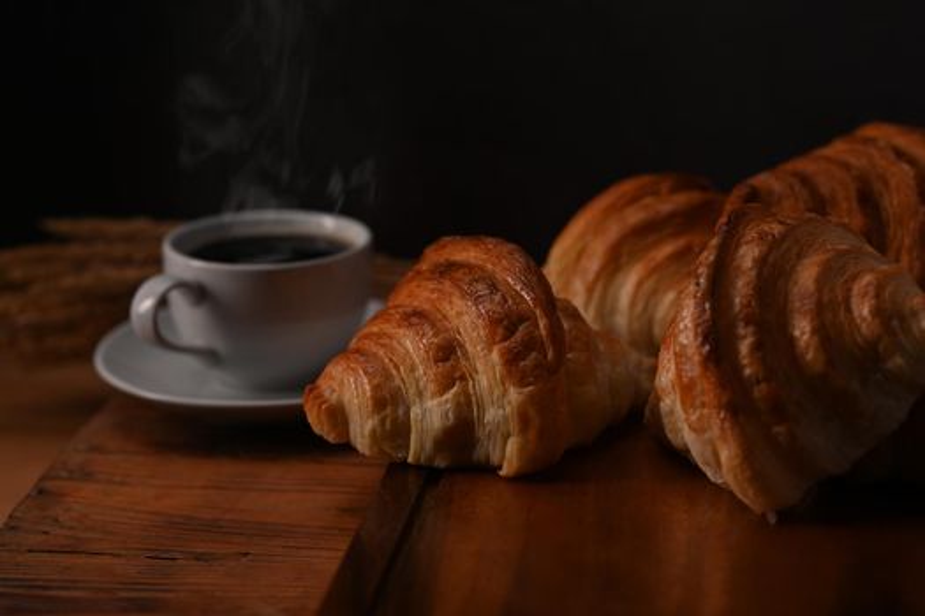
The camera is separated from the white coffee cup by 937 millimeters.
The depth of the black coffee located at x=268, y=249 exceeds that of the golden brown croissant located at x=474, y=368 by 224 millimeters.
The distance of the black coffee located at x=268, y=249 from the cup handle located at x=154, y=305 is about 80 millimeters.
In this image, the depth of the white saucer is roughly 974 millimeters.
